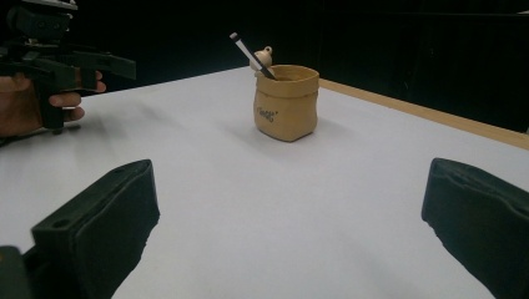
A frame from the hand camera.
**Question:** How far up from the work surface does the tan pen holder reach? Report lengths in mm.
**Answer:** ~75 millimeters

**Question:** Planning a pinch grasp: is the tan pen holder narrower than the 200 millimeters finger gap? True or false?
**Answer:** True

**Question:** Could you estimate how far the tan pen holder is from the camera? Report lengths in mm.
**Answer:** ~314 millimeters

